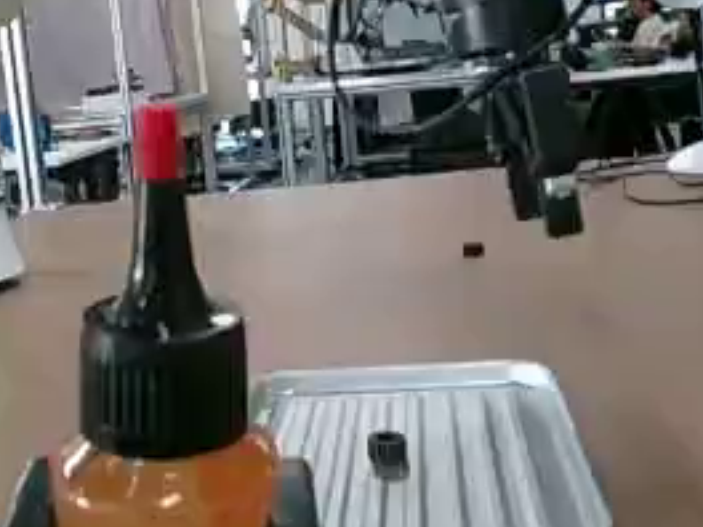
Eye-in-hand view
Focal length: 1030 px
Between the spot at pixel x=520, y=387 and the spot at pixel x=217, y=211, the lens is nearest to the spot at pixel x=520, y=387.
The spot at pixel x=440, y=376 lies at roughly 28.0 inches from the camera.
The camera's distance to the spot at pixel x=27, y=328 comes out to 37.7 inches.
